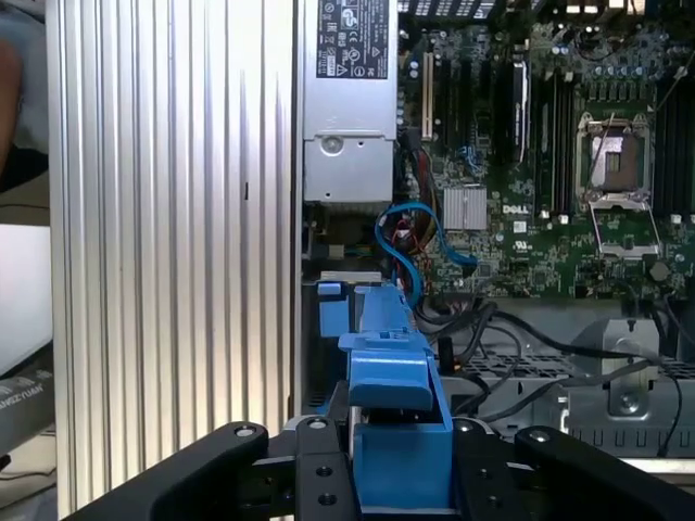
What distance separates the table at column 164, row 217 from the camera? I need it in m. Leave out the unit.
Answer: 0.457
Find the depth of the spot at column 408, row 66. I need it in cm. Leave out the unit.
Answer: 43.2
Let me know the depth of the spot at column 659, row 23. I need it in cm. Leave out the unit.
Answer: 43.4
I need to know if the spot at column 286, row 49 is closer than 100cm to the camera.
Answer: yes
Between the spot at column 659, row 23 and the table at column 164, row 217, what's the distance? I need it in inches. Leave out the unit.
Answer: 21.6
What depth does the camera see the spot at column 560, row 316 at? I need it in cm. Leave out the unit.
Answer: 46.2
